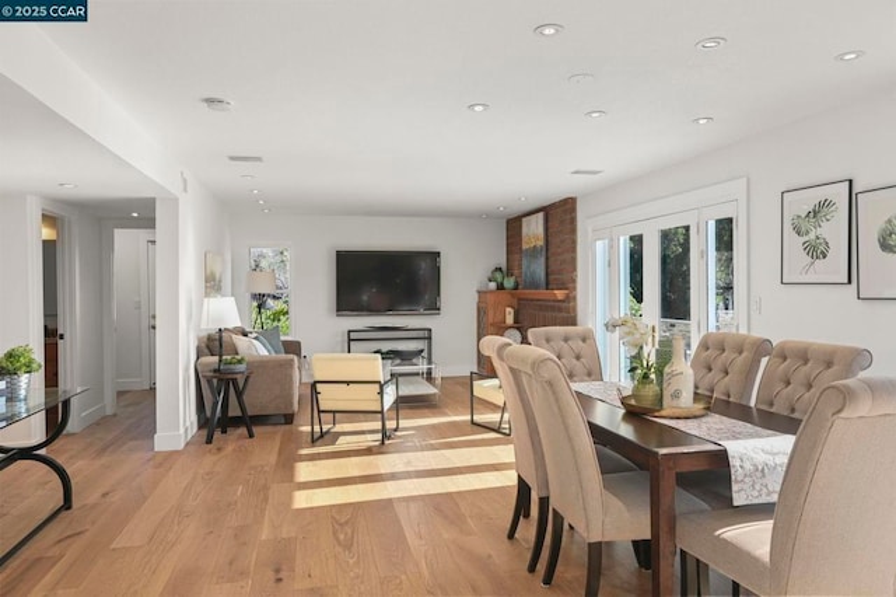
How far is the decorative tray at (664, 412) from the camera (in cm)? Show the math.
Edges: (620, 403), (707, 413)
True size ~ 37.4 cm
Size in pixels = sqrt((707 - 620)**2 + (413 - 403)**2) = 88 px
Focal length ~ 650 px
Depth = focal length * true size / size in pixels = 650 * 37.4 / 88 = 276.2 cm
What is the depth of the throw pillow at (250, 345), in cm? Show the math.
Edges: (234, 343), (267, 351)
True size ~ 33.2 cm
Size in pixels = sqrt((267 - 234)**2 + (351 - 343)**2) = 34 px
Depth = focal length * true size / size in pixels = 650 * 33.2 / 34 = 634.7 cm
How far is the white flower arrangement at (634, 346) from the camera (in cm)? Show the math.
Edges: (622, 316), (654, 381)
True size ~ 32.7 cm
Size in pixels = sqrt((654 - 622)**2 + (381 - 316)**2) = 72 px
Depth = focal length * true size / size in pixels = 650 * 32.7 / 72 = 295.2 cm
